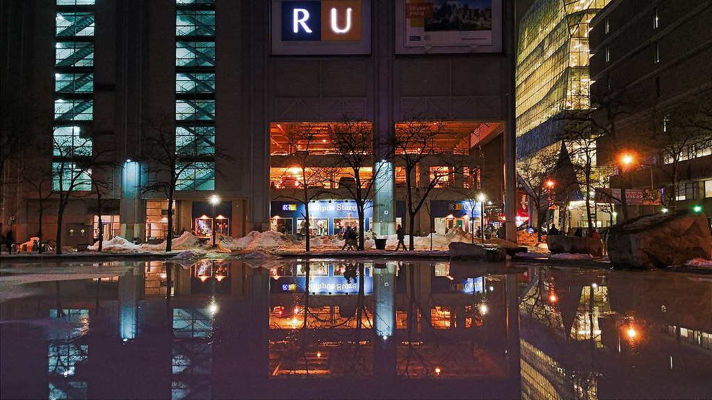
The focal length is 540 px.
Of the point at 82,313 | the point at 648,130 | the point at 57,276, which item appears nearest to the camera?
the point at 82,313

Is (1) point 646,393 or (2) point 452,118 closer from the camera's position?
(1) point 646,393

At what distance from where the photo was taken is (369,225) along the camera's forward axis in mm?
62000

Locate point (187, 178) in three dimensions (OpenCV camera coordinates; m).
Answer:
(-17.47, -2.27, 55.75)

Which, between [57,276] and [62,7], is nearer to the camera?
[57,276]

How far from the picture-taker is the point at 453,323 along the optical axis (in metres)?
10.2

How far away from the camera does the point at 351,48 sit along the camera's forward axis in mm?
54562

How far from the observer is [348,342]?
340 inches

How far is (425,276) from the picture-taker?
20328mm

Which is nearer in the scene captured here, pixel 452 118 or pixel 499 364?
pixel 499 364

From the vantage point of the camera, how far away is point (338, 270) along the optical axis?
2394 centimetres

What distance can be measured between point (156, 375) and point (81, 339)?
9.24 feet

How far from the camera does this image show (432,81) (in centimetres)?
5459

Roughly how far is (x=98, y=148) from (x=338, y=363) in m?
51.4

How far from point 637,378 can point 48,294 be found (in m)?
14.7

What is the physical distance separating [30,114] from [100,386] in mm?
26800

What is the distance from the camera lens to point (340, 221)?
207ft

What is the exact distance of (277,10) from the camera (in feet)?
177

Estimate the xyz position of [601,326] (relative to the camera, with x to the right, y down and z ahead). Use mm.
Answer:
(4540, 2331, 9938)

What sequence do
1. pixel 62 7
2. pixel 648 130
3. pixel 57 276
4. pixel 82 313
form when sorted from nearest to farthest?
1. pixel 82 313
2. pixel 57 276
3. pixel 648 130
4. pixel 62 7

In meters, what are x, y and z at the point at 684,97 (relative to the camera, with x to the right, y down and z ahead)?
(29.82, -9.31, 48.84)

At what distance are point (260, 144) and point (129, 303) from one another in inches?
1701

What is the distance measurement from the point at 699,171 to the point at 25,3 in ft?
220
